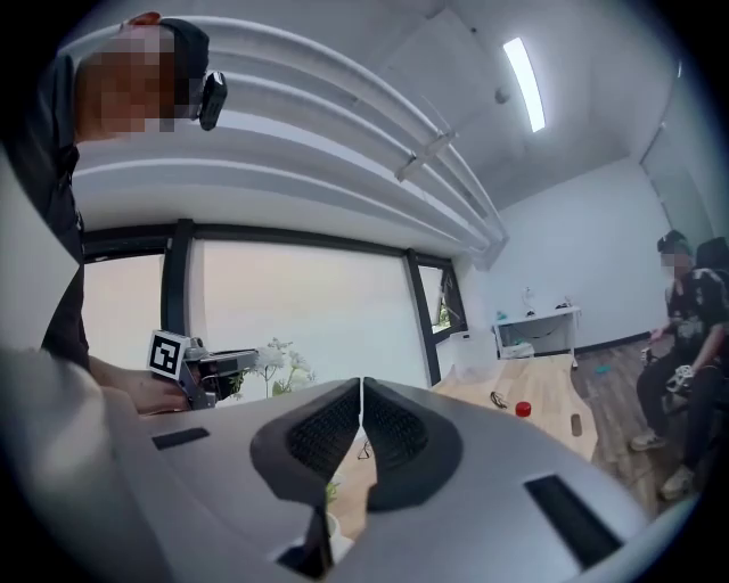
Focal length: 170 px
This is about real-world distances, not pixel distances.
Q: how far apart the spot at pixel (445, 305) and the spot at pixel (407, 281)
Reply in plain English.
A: Approximately 2.9ft.
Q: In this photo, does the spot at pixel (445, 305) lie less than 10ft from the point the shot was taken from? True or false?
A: true
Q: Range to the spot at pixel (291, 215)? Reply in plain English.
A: I'd estimate 2.6ft.
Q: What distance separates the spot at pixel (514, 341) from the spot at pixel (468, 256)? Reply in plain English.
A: The distance is about 4.2ft.
